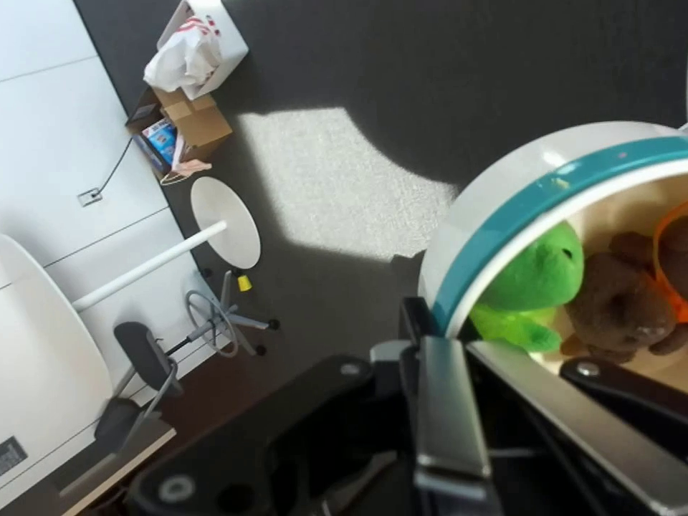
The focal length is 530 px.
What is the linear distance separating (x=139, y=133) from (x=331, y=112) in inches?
54.07

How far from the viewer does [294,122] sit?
2366mm

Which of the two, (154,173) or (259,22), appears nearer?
(259,22)

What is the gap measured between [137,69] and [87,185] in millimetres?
758

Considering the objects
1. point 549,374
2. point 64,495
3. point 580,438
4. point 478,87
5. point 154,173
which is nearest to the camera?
point 580,438

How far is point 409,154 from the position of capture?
6.634 feet

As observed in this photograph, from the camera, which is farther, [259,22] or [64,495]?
[64,495]

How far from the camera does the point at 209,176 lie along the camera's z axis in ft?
10.17

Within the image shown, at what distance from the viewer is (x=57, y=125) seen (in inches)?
117.53

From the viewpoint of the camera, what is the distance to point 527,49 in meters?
1.54

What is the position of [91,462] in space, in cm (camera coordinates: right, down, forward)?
(-308.1, 249.6, 636.5)

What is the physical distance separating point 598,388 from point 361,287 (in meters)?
2.53

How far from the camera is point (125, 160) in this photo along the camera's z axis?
3.29 meters

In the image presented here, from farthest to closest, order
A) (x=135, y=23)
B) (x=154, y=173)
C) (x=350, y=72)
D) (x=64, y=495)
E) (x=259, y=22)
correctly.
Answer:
(x=64, y=495) > (x=154, y=173) > (x=135, y=23) > (x=259, y=22) > (x=350, y=72)

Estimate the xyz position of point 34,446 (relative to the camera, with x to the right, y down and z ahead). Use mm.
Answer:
(-1821, 1106, 3064)

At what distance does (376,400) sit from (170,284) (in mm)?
3635

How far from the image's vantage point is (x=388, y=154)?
2094 mm

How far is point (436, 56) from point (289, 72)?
73.8 cm

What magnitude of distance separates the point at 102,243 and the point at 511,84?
2.66 metres

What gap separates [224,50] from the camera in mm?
2332

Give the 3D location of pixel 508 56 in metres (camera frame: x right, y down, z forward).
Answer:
(0.492, -0.605, 1.587)

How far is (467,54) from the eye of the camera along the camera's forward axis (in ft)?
5.48

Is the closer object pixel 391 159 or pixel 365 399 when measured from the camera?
pixel 365 399
